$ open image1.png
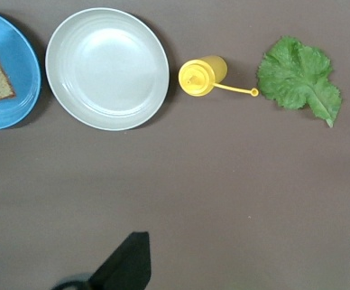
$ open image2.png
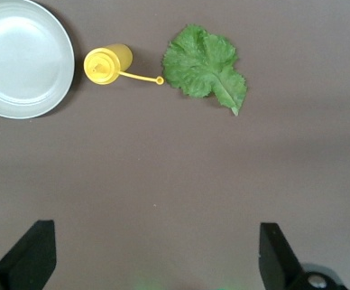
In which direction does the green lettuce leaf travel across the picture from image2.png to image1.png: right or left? right
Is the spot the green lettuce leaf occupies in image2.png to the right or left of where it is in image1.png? left
